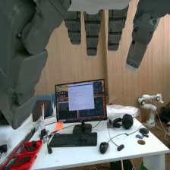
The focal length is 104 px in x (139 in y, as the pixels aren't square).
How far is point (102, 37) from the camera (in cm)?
264.9
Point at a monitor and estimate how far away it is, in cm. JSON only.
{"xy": [81, 100], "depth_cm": 108.0}
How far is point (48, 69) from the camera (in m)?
2.671
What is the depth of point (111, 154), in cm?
75.8
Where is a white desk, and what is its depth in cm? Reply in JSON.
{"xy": [113, 151], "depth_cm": 78.3}
